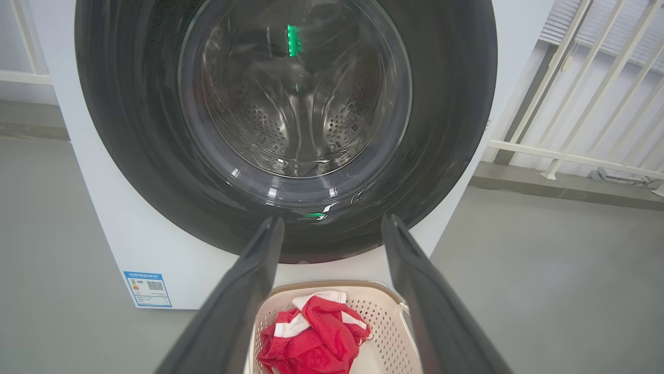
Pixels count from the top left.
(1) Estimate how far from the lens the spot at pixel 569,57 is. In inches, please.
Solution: Estimated at 42.5 inches.
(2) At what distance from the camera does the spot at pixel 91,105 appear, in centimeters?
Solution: Roughly 27.6 centimeters from the viewpoint.
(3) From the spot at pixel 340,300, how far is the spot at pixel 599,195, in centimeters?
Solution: The distance is about 161.2 centimeters.
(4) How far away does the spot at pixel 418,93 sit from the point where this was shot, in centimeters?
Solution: 32.0 centimeters from the camera.
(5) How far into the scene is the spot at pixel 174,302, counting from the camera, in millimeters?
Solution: I'd say 521 millimeters.
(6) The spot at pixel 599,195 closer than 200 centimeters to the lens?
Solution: Yes.
